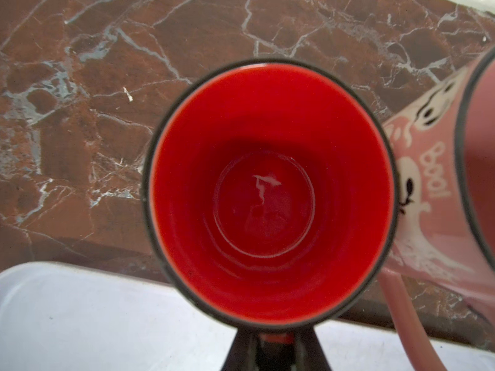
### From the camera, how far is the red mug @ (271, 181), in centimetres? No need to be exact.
14 cm

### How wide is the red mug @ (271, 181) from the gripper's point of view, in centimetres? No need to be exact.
8 cm

